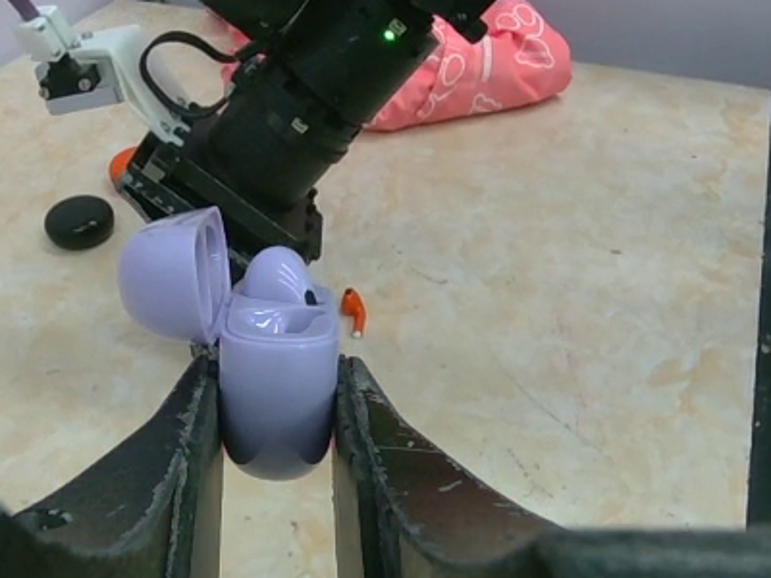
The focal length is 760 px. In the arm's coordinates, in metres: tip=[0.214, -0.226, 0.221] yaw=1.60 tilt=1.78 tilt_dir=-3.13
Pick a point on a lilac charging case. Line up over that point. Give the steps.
Lilac charging case: at (274, 326)
Going straight down, the gripper lands at: (282, 377)
Gap right in the picture: about 0.001 m
Gap up in the picture: about -0.009 m (measured parallel to the ground, though from here the point appears above the landing spot)
Picture right, in the arm's axes = (cos(yaw), sin(yaw)) = (cos(1.60), sin(1.60)) = (-0.029, 1.000)
Picture up, in the arm's axes = (-sin(yaw), cos(yaw)) = (-1.000, -0.029)
Move = gap right * picture right + gap up * picture up = 0.001 * (-0.029, 1.000) + (-0.009) * (-1.000, -0.029) = (0.009, 0.001) m
Goal = tip + move = (0.214, -0.226) + (0.009, 0.001) = (0.223, -0.225) m
Length of the move = sqrt(0.009^2 + 0.001^2) = 0.009 m
Lined up to begin with (within 0.02 m)? 0.009 < 0.02, so yes
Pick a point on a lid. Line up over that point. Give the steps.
Lid: at (176, 261)
Going straight down, the gripper lands at: (282, 377)
Gap right in the picture: about -0.013 m
Gap up in the picture: about -0.009 m (measured parallel to the ground, though from here the point appears above the landing spot)
Picture right, in the arm's axes = (cos(yaw), sin(yaw)) = (cos(1.60), sin(1.60)) = (-0.029, 1.000)
Picture up, in the arm's axes = (-sin(yaw), cos(yaw)) = (-1.000, -0.029)
Move = gap right * picture right + gap up * picture up = -0.013 * (-0.029, 1.000) + (-0.009) * (-1.000, -0.029) = (0.009, -0.013) m
Goal = tip + move = (0.214, -0.226) + (0.009, -0.013) = (0.223, -0.239) m
Length of the move = sqrt(0.009^2 + (-0.013)^2) = 0.016 m
Lined up to begin with (within 0.02 m)? 0.016 < 0.02, so yes
